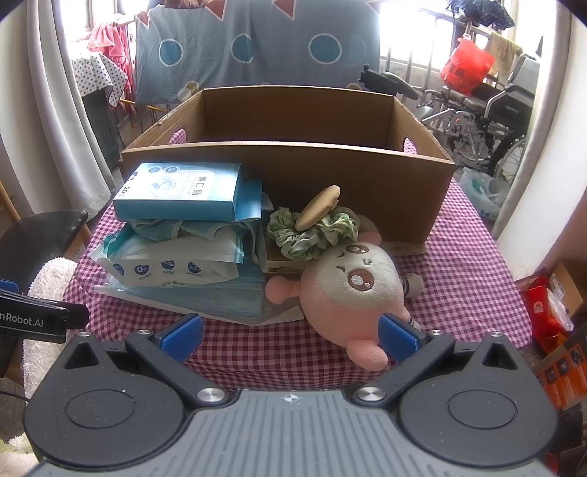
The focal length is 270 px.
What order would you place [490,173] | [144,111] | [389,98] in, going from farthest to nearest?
1. [144,111]
2. [490,173]
3. [389,98]

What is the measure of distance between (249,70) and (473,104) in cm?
135.3

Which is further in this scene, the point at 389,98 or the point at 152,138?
the point at 389,98

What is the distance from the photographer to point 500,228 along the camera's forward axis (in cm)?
95.1

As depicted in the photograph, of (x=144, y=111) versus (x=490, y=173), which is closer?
(x=490, y=173)

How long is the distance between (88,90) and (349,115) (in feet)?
4.484

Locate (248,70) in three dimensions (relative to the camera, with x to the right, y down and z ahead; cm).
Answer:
(-27.9, -117.5, 150.2)

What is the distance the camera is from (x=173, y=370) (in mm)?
64

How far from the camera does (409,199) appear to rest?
0.883 feet

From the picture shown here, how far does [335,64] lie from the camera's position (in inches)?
56.39

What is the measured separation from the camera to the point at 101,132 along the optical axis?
1.167m

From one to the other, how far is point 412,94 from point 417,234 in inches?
46.97

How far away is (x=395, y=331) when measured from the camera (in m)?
0.105

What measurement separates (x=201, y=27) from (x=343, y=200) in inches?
72.28

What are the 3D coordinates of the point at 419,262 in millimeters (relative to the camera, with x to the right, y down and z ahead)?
(150, 14, 297)

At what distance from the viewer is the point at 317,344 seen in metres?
0.231

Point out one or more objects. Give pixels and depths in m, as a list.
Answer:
- round pink-and-cream plush toy [350,286]: 0.190 m
- crinkled green fabric scrunchie [312,231]: 0.217 m
- magenta-and-white checked tablecloth [459,279]: 0.279 m
- white-and-blue plastic wipes pack [172,264]: 0.221 m
- flat tan oval disc [317,207]: 0.216 m
- open brown cardboard box [294,161]: 0.253 m

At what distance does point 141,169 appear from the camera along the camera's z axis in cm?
23.0
